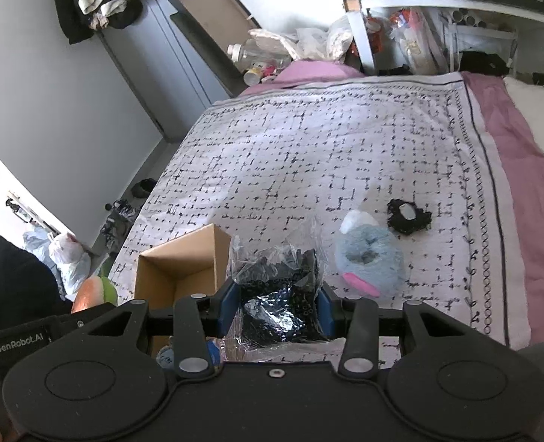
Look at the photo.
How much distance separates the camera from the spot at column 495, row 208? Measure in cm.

Close to 33.3 centimetres.

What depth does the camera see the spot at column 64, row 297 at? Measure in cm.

Roughly 104.4 centimetres from the viewpoint.

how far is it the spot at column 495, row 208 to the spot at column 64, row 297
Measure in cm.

It comes to 157.2 centimetres.

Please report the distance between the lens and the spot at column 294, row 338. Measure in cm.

Estimated at 11.9 centimetres.

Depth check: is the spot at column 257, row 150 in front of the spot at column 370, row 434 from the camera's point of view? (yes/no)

no

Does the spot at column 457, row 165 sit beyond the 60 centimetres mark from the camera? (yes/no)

no

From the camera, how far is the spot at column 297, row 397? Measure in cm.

I'd say 4.8 centimetres.

